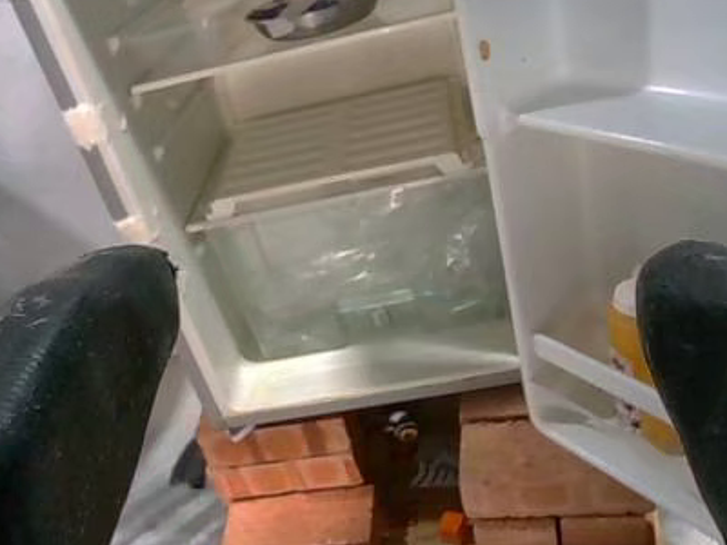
Report the point-to-point distance between the spot at pixel x=449, y=220 and the spot at pixel x=175, y=142. Answer in mm.
Answer:
339 mm
depth from camera for the spot at pixel x=175, y=142
Answer in mm.
Answer:
880 mm
what is distance between the spot at pixel x=677, y=258 and the spot at pixel x=208, y=140
Answer in mm.
Answer:
932 mm
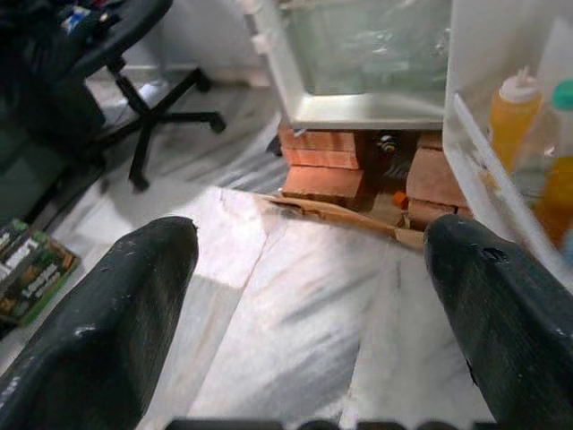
Report the point-to-point distance between the spot at pixel x=184, y=271 and the floor @ x=295, y=313. Answer in mm.
Answer:
782 mm
depth from camera for the spot at pixel x=517, y=95
Answer in mm.
Answer:
449 mm
what is distance between the spot at pixel x=466, y=151 and the spot at pixel x=253, y=339
Answer in mm.
Answer:
590 mm
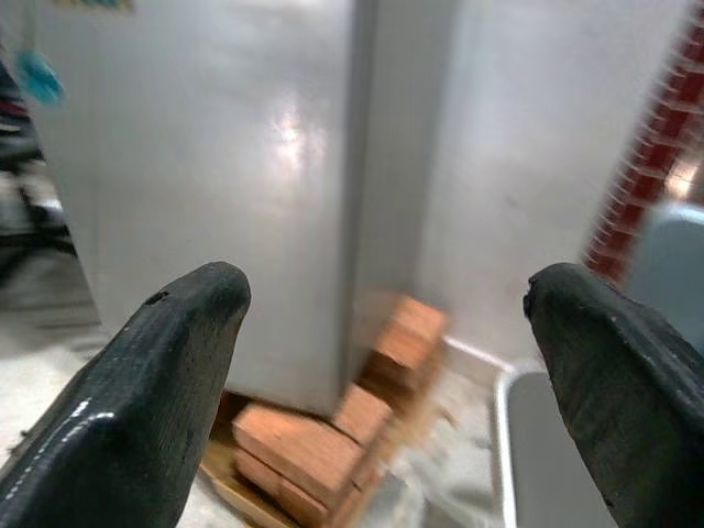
Report the point-to-point distance between the spot at pixel x=242, y=476 and the bricks @ x=320, y=441. Answer in mm.
Answer:
196 mm
depth from camera for the bricks @ x=320, y=441
Answer in mm.
Answer:
724 mm
what is distance between the spot at pixel x=680, y=52 and the spot at pixel x=624, y=372
Answer in mm.
Answer:
751 mm
